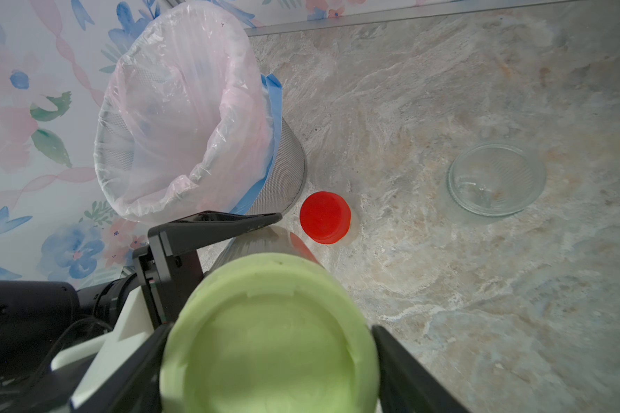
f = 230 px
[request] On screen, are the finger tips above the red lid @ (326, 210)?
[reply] No.
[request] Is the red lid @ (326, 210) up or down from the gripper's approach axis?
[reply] Move the gripper down.
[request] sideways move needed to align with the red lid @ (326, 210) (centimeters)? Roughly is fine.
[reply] Estimate: 7 centimeters to the right.
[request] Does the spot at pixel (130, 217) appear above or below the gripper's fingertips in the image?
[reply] The spot at pixel (130, 217) appears above the gripper's fingertips in the image.
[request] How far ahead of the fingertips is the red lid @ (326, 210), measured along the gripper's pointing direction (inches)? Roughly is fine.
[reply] Close to 9 inches.
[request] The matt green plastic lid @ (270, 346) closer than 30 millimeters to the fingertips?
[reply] Yes
